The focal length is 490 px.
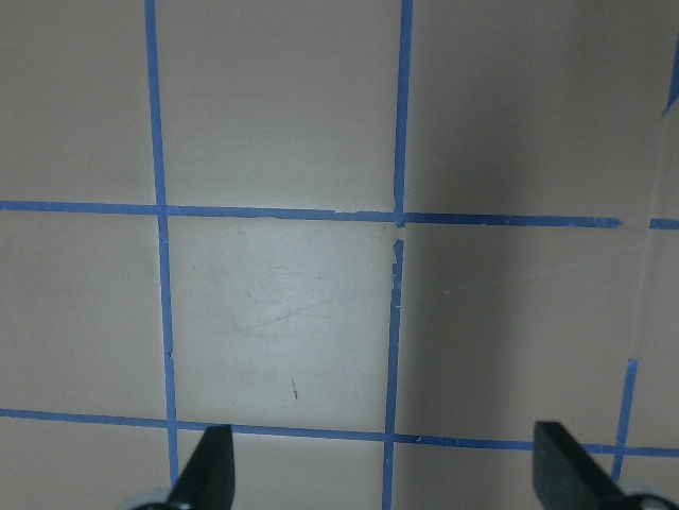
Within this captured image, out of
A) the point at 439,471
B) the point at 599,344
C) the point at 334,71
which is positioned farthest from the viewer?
the point at 439,471

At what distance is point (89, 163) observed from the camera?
49.2 centimetres

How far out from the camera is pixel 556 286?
0.48 m

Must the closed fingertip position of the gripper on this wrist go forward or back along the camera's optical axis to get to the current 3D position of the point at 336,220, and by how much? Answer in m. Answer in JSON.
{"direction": "forward", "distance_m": 0.325}

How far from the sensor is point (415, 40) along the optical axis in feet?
1.46

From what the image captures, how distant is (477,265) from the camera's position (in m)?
0.48

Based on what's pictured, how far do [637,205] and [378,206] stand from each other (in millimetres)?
242

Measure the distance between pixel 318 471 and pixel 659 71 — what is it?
0.52 m

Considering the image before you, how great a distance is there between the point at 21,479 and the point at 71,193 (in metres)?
0.35

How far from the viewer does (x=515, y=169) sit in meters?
0.46

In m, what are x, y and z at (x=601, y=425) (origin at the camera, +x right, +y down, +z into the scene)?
(0.267, 0.174, 0.506)

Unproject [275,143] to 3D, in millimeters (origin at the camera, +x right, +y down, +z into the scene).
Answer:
(-65, -109, 474)

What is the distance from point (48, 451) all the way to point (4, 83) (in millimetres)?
402

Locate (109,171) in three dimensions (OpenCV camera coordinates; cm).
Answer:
(-23.3, -8.5, 49.3)

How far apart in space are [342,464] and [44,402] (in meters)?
0.34

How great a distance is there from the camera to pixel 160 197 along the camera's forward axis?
19.45 inches

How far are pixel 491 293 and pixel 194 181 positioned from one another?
1.033 ft

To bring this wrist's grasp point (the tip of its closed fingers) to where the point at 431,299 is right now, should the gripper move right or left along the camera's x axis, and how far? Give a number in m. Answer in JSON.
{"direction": "right", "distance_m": 0.077}

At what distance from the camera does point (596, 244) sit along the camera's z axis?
470 millimetres

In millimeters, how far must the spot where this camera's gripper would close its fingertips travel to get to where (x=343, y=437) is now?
395

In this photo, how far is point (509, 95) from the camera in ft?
1.47

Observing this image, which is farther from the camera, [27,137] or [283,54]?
[27,137]

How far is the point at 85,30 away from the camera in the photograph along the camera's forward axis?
46.6 cm

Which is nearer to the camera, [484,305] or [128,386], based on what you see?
[484,305]

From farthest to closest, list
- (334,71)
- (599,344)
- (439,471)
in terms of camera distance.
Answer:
(439,471), (599,344), (334,71)

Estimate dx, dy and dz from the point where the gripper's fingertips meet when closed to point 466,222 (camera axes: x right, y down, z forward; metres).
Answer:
(0.107, -0.091, 0.315)

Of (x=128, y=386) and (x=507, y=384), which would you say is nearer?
(x=507, y=384)
